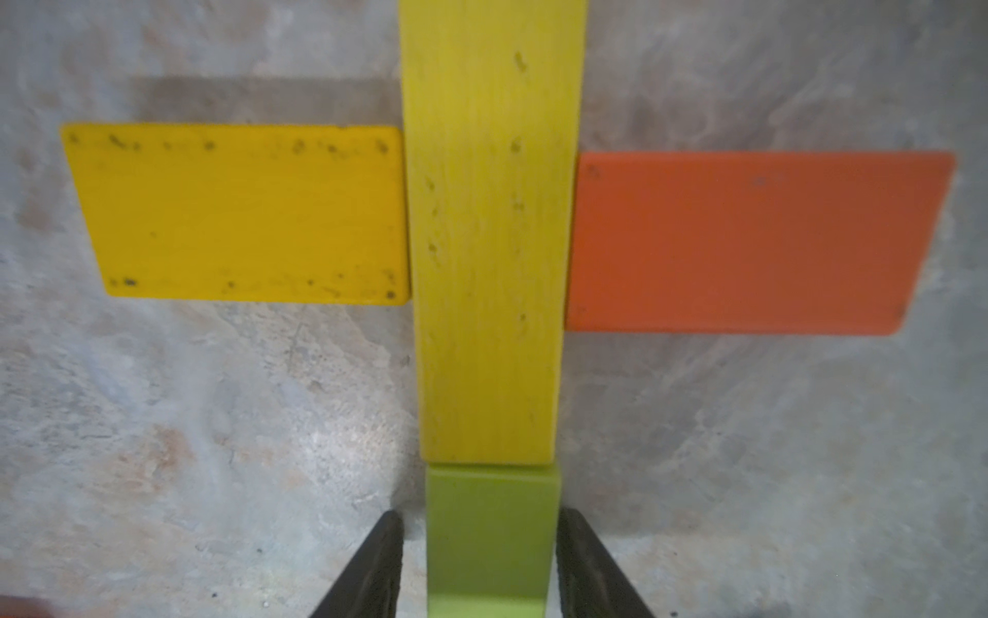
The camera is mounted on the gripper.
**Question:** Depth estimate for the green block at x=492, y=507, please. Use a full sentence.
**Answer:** Along the camera's viewing axis, the green block at x=492, y=507 is 77 mm out.

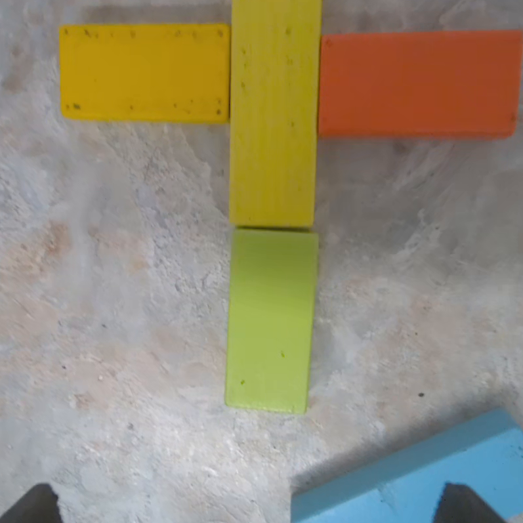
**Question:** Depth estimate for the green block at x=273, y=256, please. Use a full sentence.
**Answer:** Along the camera's viewing axis, the green block at x=273, y=256 is 153 mm out.

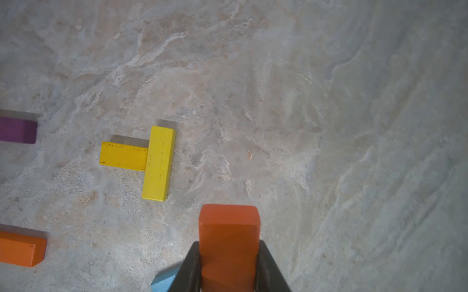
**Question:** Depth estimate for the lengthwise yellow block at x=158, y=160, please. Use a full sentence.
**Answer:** Along the camera's viewing axis, the lengthwise yellow block at x=158, y=160 is 215 mm out.

